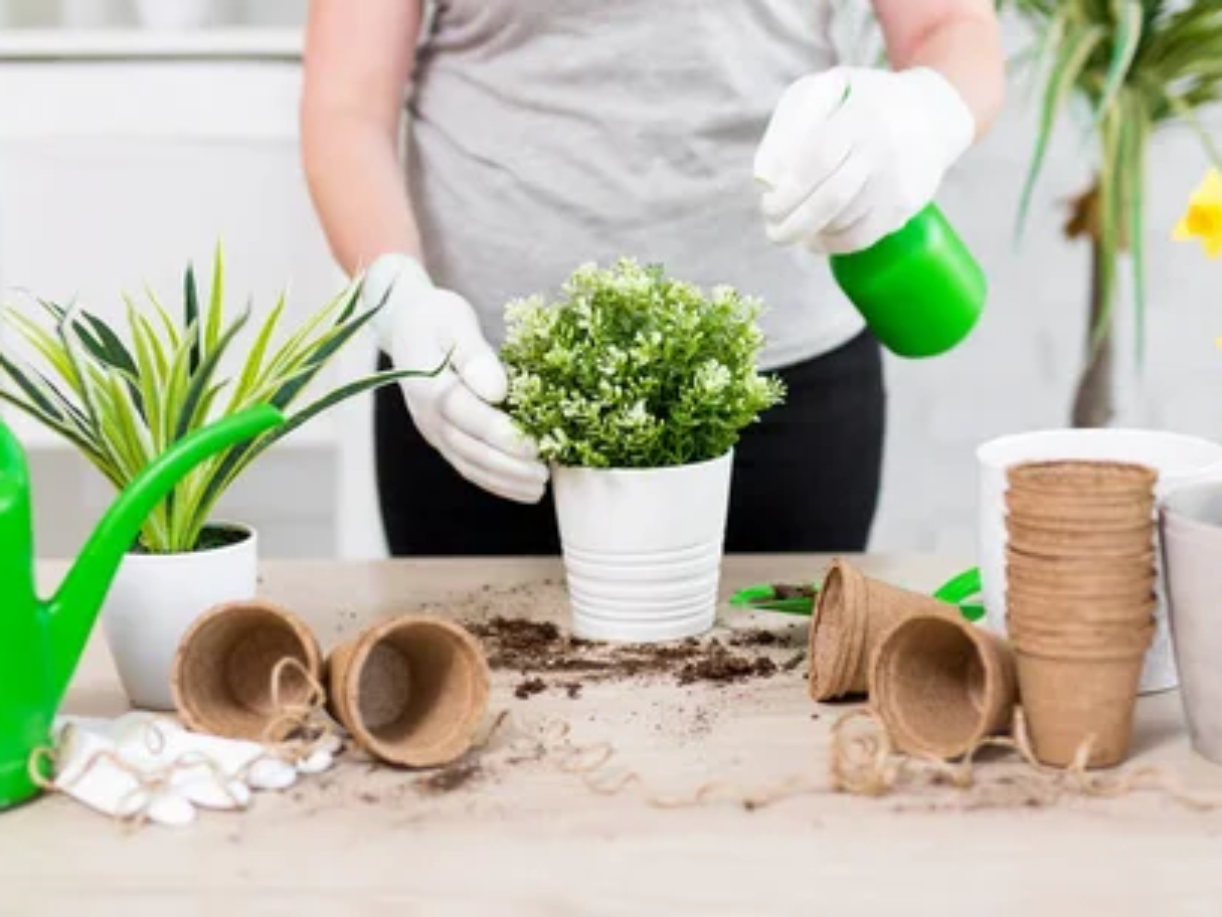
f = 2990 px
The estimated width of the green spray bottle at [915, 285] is 0.08 m.
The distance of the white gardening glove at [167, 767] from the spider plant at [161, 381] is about 0.26 m.
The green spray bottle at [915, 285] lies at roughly 1.82 m from the camera.
